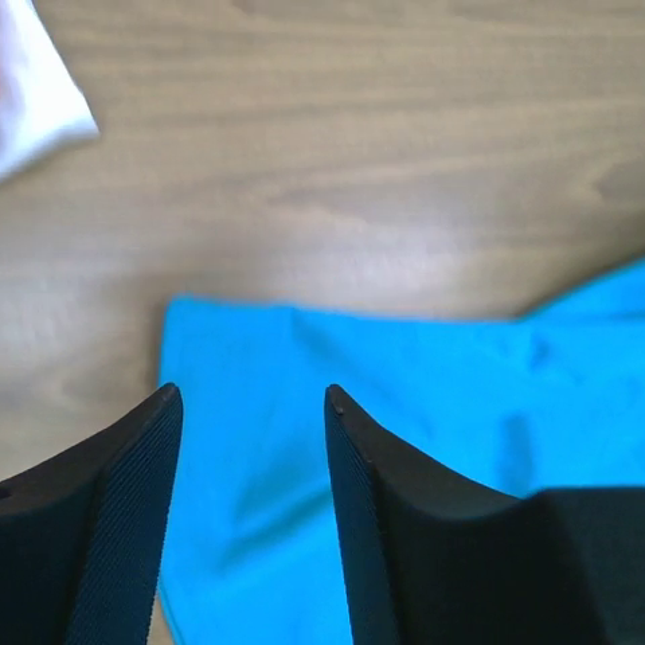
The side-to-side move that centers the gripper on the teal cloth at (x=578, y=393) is 17.9 cm to the right.
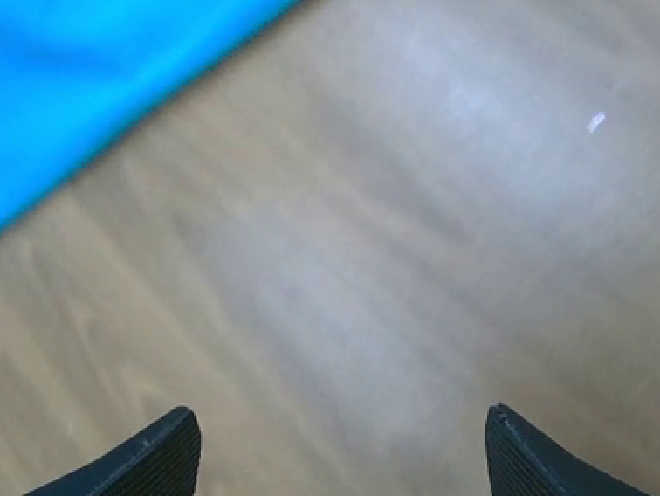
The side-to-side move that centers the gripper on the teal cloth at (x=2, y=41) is 15.9 cm to the left.
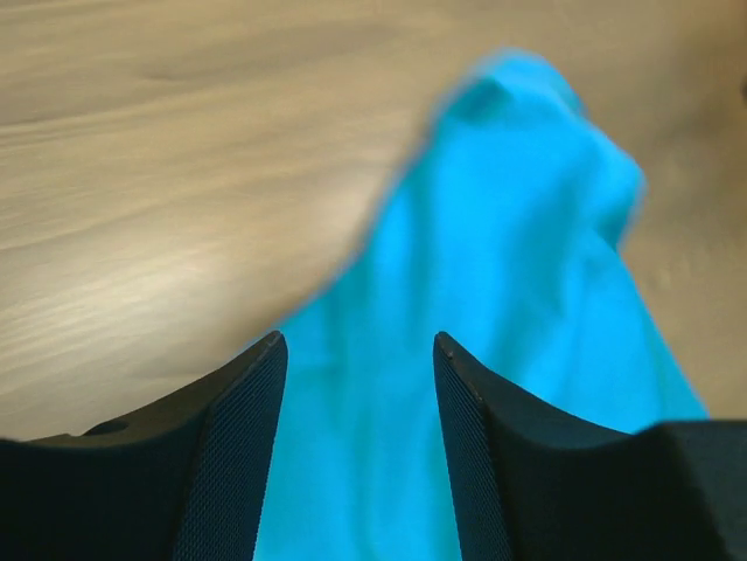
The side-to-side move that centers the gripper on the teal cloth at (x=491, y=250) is 7.0 cm to the right.
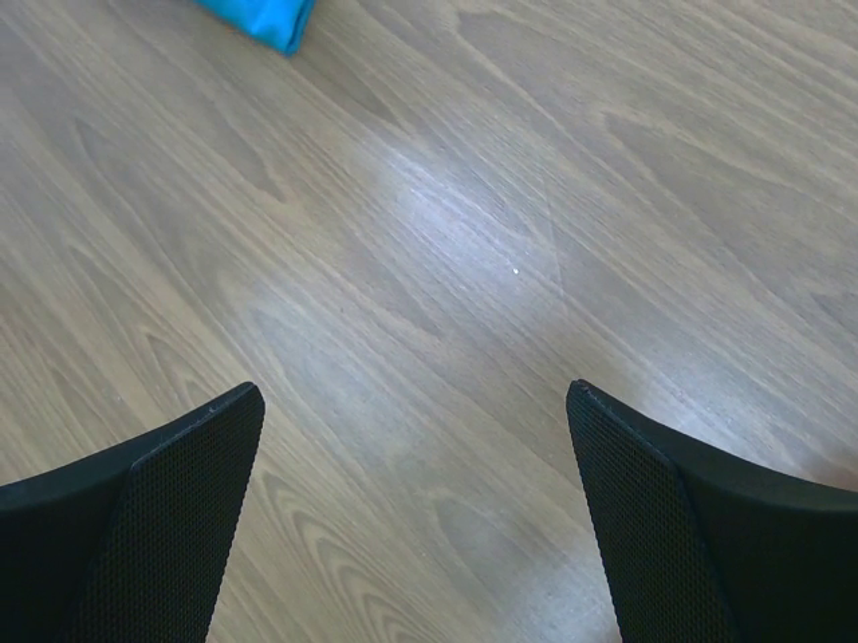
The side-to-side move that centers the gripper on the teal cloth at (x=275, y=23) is 8.9 cm to the left.
